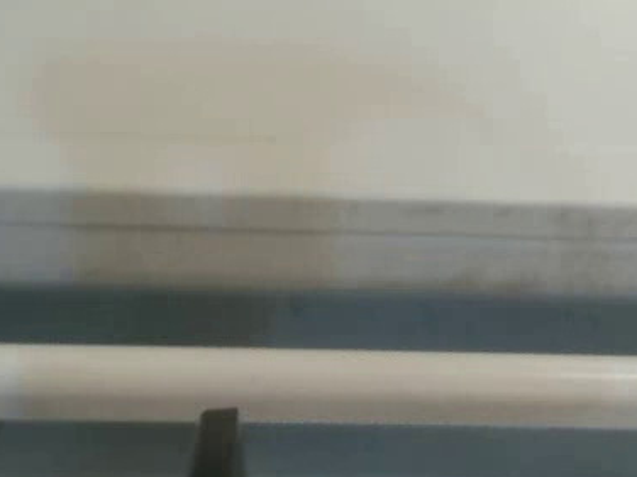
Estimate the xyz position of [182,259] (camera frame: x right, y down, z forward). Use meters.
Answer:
(-0.044, 0.007, 0.327)

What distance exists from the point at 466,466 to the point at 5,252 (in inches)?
11.20

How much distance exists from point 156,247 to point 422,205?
8.4 cm

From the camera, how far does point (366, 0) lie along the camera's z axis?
35.4cm

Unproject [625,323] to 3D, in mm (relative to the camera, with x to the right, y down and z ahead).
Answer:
(108, 30, 367)

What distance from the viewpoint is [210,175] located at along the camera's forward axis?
1.016 feet

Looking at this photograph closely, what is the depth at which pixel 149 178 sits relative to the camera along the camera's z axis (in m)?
0.307

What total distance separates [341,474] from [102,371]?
251mm

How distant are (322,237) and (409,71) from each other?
64mm

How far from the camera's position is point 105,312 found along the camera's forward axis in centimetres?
34.9

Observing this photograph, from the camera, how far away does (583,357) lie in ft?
1.028

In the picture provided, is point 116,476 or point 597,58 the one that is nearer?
point 597,58

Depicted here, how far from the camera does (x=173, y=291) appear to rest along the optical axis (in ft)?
1.114

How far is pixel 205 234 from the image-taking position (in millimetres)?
318

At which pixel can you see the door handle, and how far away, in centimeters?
(276, 383), 29.4 centimeters

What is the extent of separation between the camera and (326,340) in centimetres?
36.7

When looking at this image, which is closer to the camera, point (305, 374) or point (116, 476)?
point (305, 374)
